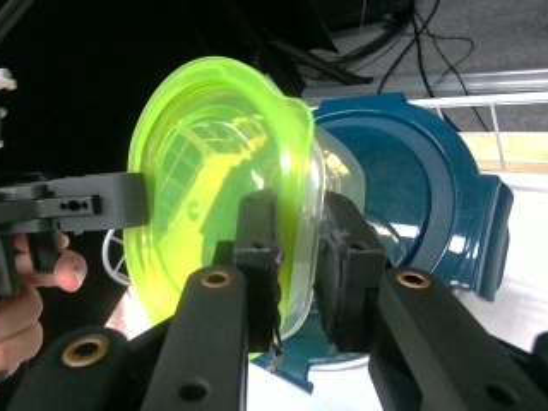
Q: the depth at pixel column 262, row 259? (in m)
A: 0.08 m
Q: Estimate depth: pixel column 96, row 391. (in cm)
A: 5 cm
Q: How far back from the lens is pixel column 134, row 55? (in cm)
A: 119 cm
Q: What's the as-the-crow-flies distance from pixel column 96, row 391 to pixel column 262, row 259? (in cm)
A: 4 cm
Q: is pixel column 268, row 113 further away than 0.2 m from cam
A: No
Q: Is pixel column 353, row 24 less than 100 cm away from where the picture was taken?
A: No
